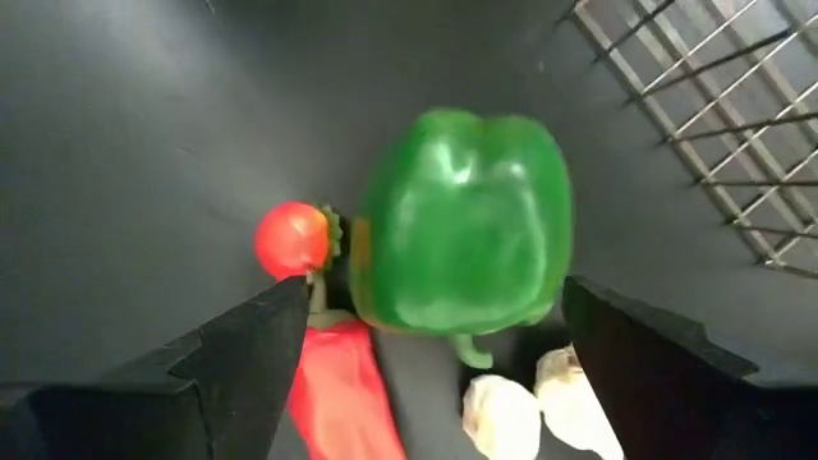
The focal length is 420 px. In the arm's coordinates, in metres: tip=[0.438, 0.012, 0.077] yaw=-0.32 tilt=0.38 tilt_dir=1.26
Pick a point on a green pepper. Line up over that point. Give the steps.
Green pepper: at (462, 248)
Spot straight below the gripper: (443, 292)
Error right in the image ~ 0.005 m
Error up in the image ~ 0.013 m
Image right, in the arm's axes = (cos(yaw), sin(yaw)) = (cos(-0.32), sin(-0.32)) = (0.949, -0.315)
Image up, in the arm's axes = (-sin(yaw), cos(yaw)) = (0.315, 0.949)
Move = error right * image right + error up * image up = 0.005 * (0.949, -0.315) + 0.013 * (0.315, 0.949) = (0.009, 0.011) m
Target = tip + move = (0.438, 0.012) + (0.009, 0.011) = (0.447, 0.023) m
Distance to move = sqrt(0.009**2 + 0.011**2) = 0.014 m
Already lined up (within 0.02 m)? 0.014 < 0.02, so yes
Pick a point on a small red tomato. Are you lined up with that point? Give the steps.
Small red tomato: at (294, 228)
Spot straight below the gripper: (443, 292)
Error right in the image ~ -0.055 m
Error up in the image ~ 0.020 m
Image right, in the arm's axes = (cos(yaw), sin(yaw)) = (cos(-0.32), sin(-0.32)) = (0.949, -0.315)
Image up, in the arm's axes = (-sin(yaw), cos(yaw)) = (0.315, 0.949)
Move = error right * image right + error up * image up = -0.055 * (0.949, -0.315) + 0.020 * (0.315, 0.949) = (-0.046, 0.036) m
Target = tip + move = (0.438, 0.012) + (-0.046, 0.036) = (0.392, 0.048) m
Distance to move = sqrt((-0.046)**2 + 0.036**2) = 0.058 m
Lined up (within 0.02 m)? 0.058 >= 0.02, so no
